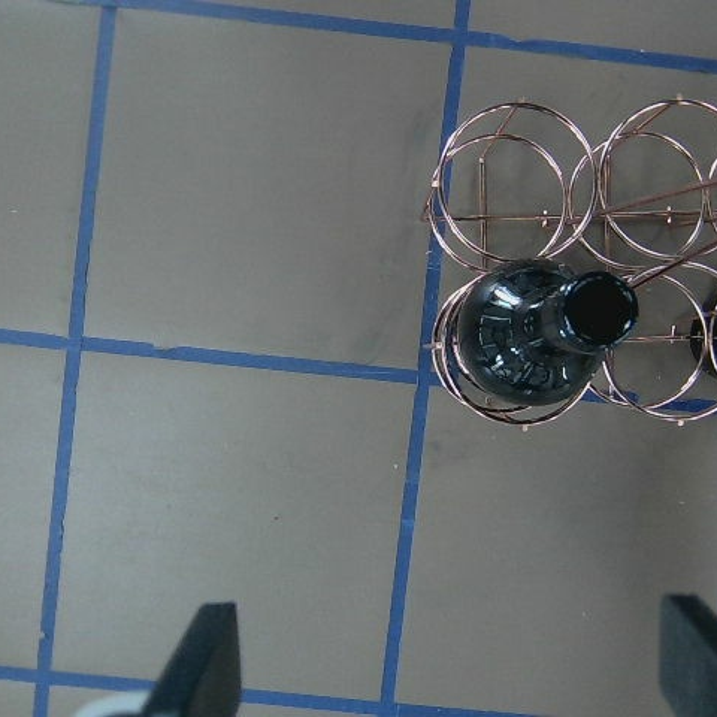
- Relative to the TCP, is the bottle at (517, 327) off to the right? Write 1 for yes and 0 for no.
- 1
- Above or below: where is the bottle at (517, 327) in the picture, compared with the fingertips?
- In the picture, the bottle at (517, 327) is above the fingertips.
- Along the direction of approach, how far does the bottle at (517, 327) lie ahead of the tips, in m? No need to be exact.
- Around 0.15 m forward.
